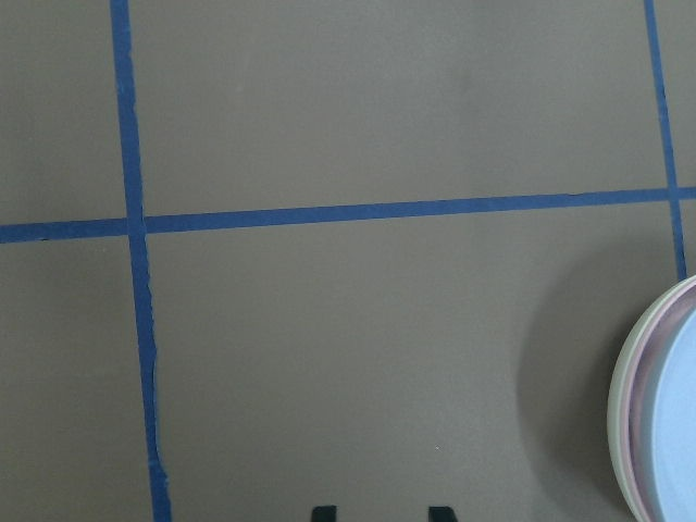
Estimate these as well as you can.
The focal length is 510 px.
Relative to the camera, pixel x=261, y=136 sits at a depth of 318 mm.
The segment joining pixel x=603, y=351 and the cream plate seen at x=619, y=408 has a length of 46 mm.
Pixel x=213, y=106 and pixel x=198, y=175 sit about 45 mm from each other.
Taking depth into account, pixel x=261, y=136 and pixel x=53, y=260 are 140 mm apart.
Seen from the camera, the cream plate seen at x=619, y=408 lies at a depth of 349 mm.
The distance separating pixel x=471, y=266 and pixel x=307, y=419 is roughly 151 mm.
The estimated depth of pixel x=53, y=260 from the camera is 283 mm.
